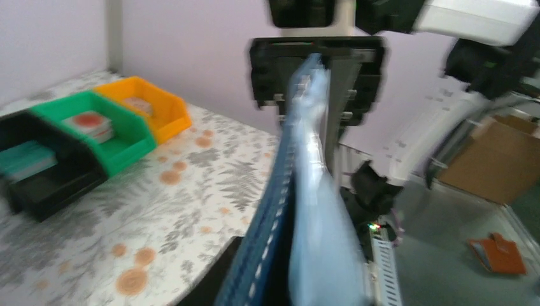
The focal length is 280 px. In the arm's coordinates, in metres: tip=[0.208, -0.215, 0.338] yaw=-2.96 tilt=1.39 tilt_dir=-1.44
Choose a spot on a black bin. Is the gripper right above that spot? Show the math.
Black bin: pixel (34, 196)
Going straight down, the gripper lands at: (276, 252)
Error right in the image ≈ -0.276 m
Error up in the image ≈ 0.218 m
Image right, in the arm's axes = (cos(yaw), sin(yaw)) = (cos(-2.96), sin(-2.96)) = (-0.984, -0.181)
Image up, in the arm's axes = (-sin(yaw), cos(yaw)) = (0.181, -0.984)
Move = error right · image right + error up · image up = -0.276 · (-0.984, -0.181) + 0.218 · (0.181, -0.984) = (0.311, -0.165) m
Goal = tip + move = (0.208, -0.215) + (0.311, -0.165) = (0.519, -0.380) m
Distance to move = √(0.311² + (-0.165)²) = 0.352 m
Lined up (within 0.02 m)? 0.352 ≥ 0.02, so no
